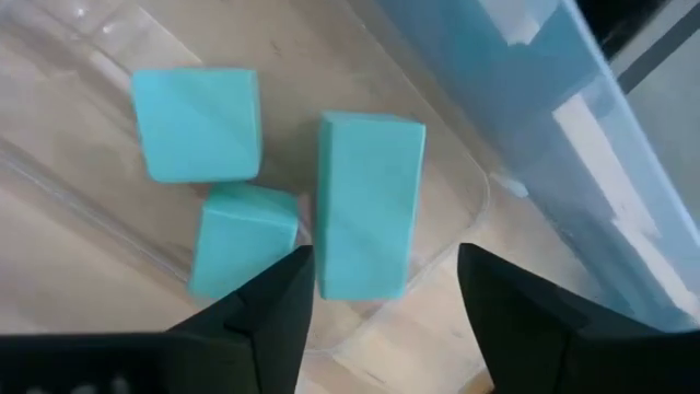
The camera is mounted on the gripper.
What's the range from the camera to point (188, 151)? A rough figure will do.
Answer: 10cm
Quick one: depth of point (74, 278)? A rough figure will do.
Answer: 14cm
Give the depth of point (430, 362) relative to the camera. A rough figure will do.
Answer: 20cm
